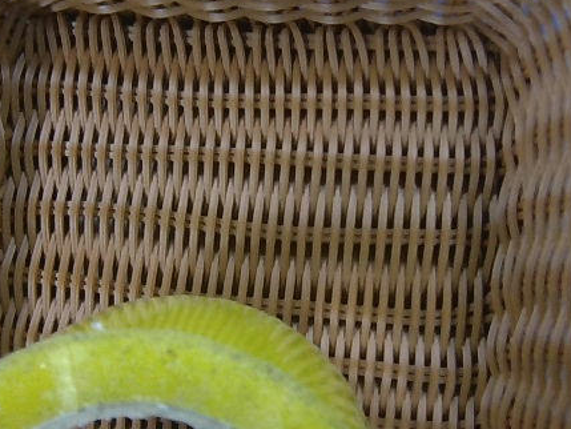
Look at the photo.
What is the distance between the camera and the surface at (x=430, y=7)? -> The camera is 7.8 inches from the surface at (x=430, y=7).
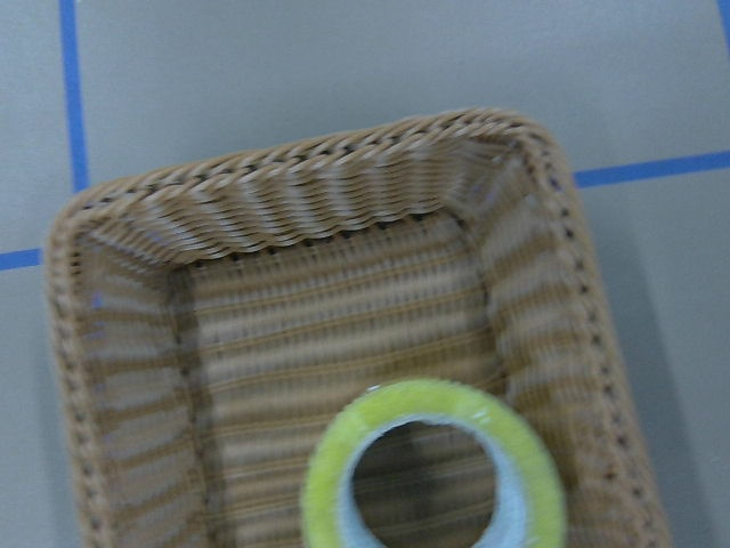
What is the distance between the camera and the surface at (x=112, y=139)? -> The camera is 12.6 inches from the surface at (x=112, y=139).
